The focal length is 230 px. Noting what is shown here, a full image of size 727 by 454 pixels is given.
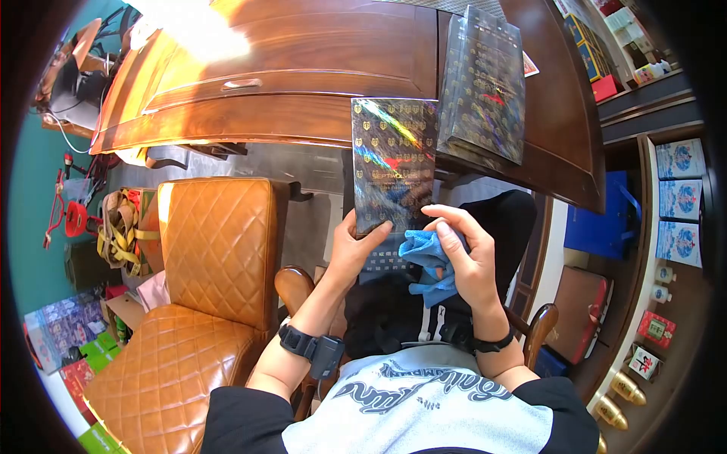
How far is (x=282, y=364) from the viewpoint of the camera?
28.3cm

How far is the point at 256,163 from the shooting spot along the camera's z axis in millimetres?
1038

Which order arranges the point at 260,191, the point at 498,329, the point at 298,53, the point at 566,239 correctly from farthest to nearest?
the point at 566,239, the point at 260,191, the point at 298,53, the point at 498,329

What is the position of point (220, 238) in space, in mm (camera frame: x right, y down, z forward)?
(-400, 32, 570)

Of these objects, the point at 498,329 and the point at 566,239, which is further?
the point at 566,239

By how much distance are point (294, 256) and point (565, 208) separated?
1314 millimetres

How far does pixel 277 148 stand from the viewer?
981mm

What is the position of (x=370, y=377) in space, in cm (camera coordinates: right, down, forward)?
(0.9, 17.4, 22.9)

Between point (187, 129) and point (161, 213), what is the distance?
1.539 ft

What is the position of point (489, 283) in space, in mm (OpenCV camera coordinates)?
(140, 62, 224)

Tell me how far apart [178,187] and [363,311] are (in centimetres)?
67.0

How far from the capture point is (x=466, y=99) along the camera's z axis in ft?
0.772

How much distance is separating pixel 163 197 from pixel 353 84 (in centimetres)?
71.2

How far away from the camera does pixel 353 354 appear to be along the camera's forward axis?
388mm

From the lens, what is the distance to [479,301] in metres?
0.226

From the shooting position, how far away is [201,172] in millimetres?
1002

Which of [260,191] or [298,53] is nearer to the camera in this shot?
[298,53]

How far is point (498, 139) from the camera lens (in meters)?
0.237

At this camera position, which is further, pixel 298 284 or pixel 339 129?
pixel 298 284

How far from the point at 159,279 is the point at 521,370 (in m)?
1.155

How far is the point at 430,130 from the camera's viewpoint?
9.96 inches

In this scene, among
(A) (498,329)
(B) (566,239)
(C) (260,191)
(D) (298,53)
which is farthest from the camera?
(B) (566,239)

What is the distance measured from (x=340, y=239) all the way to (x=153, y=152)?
146.6 cm
